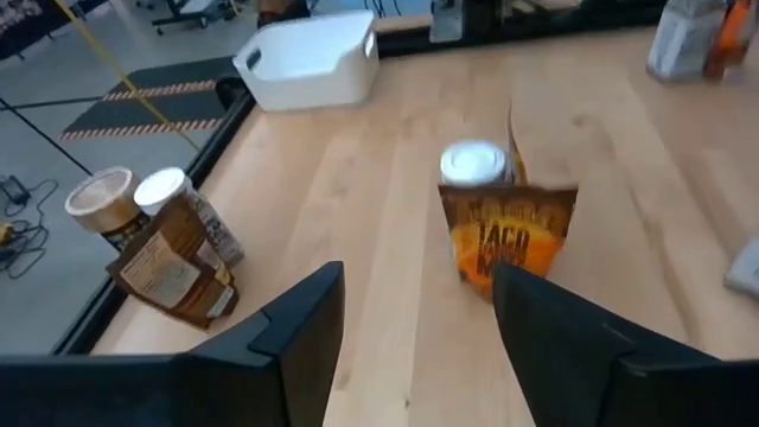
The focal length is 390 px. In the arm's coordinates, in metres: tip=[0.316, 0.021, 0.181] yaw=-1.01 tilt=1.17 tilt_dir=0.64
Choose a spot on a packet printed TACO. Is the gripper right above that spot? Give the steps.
Packet printed TACO: at (506, 220)
Spot straight below the gripper: below the picture
Error right in the picture ≈ 0.052 m
Error up in the picture ≈ 0.109 m
Picture right, in the arm's axes = (cos(yaw), sin(yaw)) = (cos(-1.01), sin(-1.01)) = (0.532, -0.847)
Picture up, in the arm's axes = (-sin(yaw), cos(yaw)) = (0.847, 0.532)
Move = error right × picture right + error up × picture up = 0.052 × (0.532, -0.847) + 0.109 × (0.847, 0.532) = (0.120, 0.014) m
Goal = tip + move = (0.316, 0.021) + (0.120, 0.014) = (0.436, 0.035) m
Length of the move = √(0.120² + 0.014²) = 0.121 m
Lined up (within 0.02 m)? 0.121 ≥ 0.02, so no
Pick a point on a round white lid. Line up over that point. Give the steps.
Round white lid: at (472, 160)
Spot straight below the gripper: below the picture
Error right in the picture ≈ 0.038 m
Error up in the picture ≈ 0.153 m
Picture right, in the arm's axes = (cos(yaw), sin(yaw)) = (cos(-1.01), sin(-1.01)) = (0.532, -0.847)
Picture up, in the arm's axes = (-sin(yaw), cos(yaw)) = (0.847, 0.532)
Move = error right × picture right + error up × picture up = 0.038 × (0.532, -0.847) + 0.153 × (0.847, 0.532) = (0.150, 0.049) m
Goal = tip + move = (0.316, 0.021) + (0.150, 0.049) = (0.466, 0.070) m
Length of the move = √(0.150² + 0.049²) = 0.158 m
Lined up before moving (within 0.02 m)? 0.158 ≥ 0.02, so no
